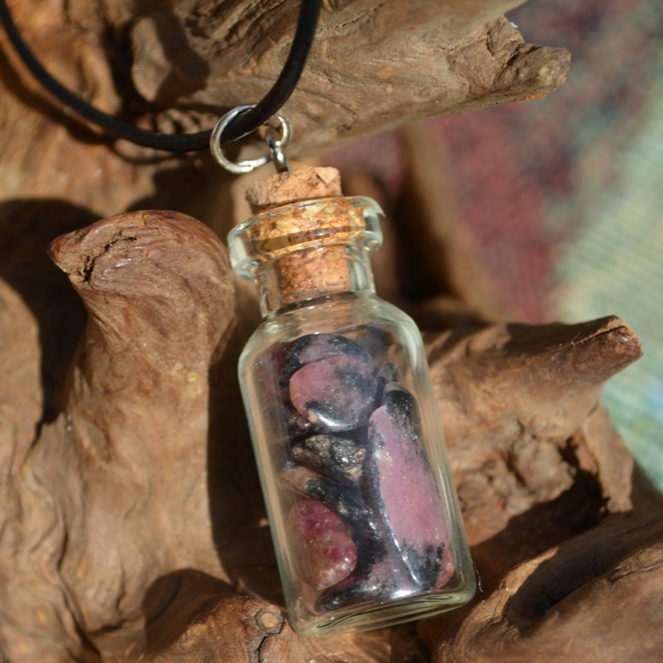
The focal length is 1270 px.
> How wide must the gripper open to fit around the glass vial, in millimetres? Return JSON.
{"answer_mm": 15}
> For my lab report, what is the width of the pink stone at (x=406, y=489), in millimetres? Return JSON.
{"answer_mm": 5}
> How long is the glass vial at its longest point, in millimetres? Return JSON.
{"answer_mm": 34}
> How long is the pink stone at (x=406, y=489), as best you can tell, in millimetres? Return JSON.
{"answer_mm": 15}
